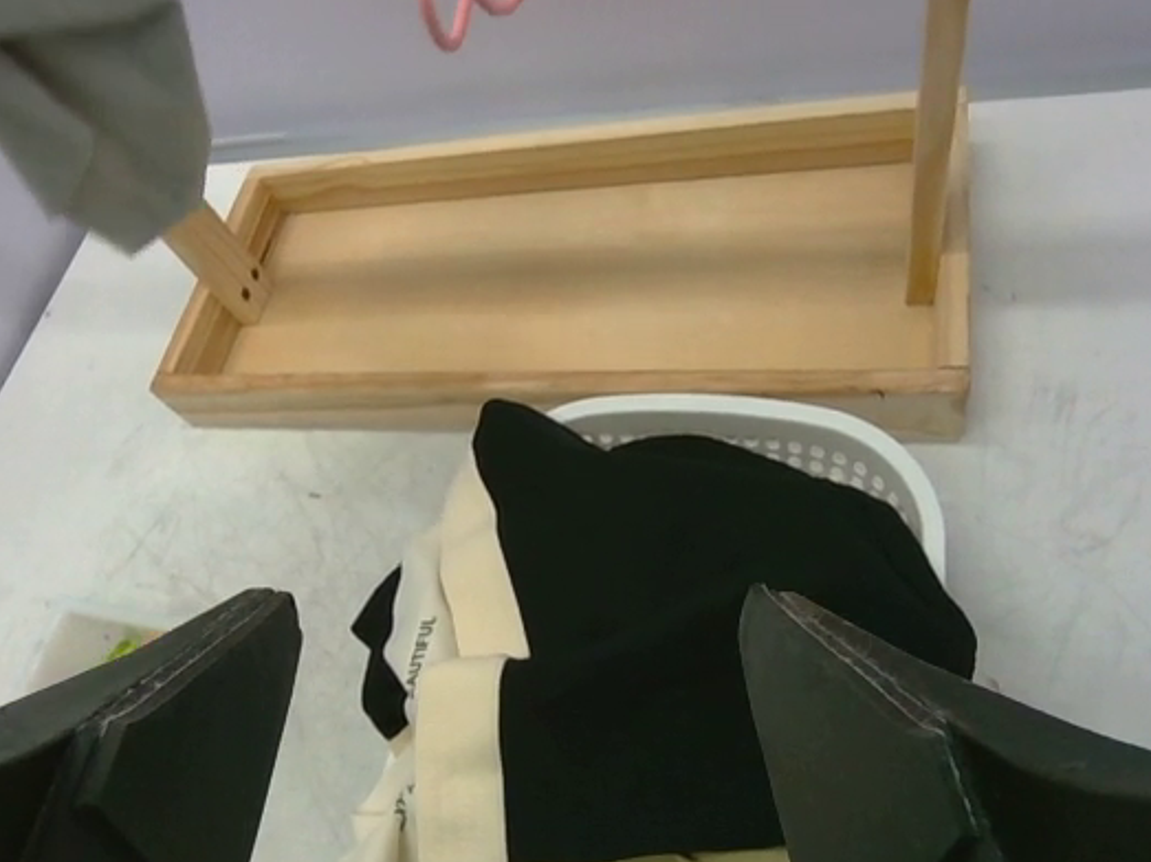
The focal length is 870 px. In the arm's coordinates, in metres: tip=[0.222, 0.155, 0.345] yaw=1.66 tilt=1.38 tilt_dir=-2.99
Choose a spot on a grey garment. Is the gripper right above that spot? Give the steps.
Grey garment: pixel (67, 51)
Going straight down, the gripper lands at: (681, 786)
Error right in the image ~ -0.201 m
Error up in the image ~ 0.271 m
Image right, in the arm's axes = (cos(yaw), sin(yaw)) = (cos(1.66), sin(1.66)) = (-0.089, 0.996)
Image up, in the arm's axes = (-sin(yaw), cos(yaw)) = (-0.996, -0.089)
Move = error right * image right + error up * image up = -0.201 * (-0.089, 0.996) + 0.271 * (-0.996, -0.089) = (-0.252, -0.224) m
New position = tip + move = (0.222, 0.155) + (-0.252, -0.224) = (-0.030, -0.069) m
Distance to move = sqrt((-0.252)**2 + (-0.224)**2) = 0.337 m
Lined up (within 0.02 m)? 0.337 >= 0.02, so no
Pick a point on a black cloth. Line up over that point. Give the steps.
Black cloth: pixel (639, 544)
Going straight down, the gripper lands at: (681, 786)
Error right in the image ~ -0.012 m
Error up in the image ~ 0.104 m
Image right, in the arm's axes = (cos(yaw), sin(yaw)) = (cos(1.66), sin(1.66)) = (-0.089, 0.996)
Image up, in the arm's axes = (-sin(yaw), cos(yaw)) = (-0.996, -0.089)
Move = error right * image right + error up * image up = -0.012 * (-0.089, 0.996) + 0.104 * (-0.996, -0.089) = (-0.103, -0.021) m
New position = tip + move = (0.222, 0.155) + (-0.103, -0.021) = (0.119, 0.134) m
Distance to move = sqrt((-0.103)**2 + (-0.021)**2) = 0.105 m
Lined up already (within 0.02 m)? 0.105 >= 0.02, so no
